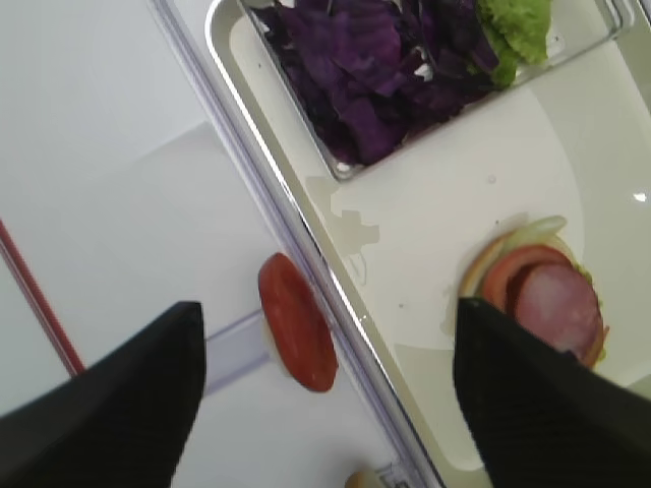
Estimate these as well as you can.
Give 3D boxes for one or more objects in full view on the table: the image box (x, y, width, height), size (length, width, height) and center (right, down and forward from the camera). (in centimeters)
- red sausage: [258, 253, 80, 139]; [8.2, 2.8, 6.2]; [-1.7, 4.5, 31.2] cm

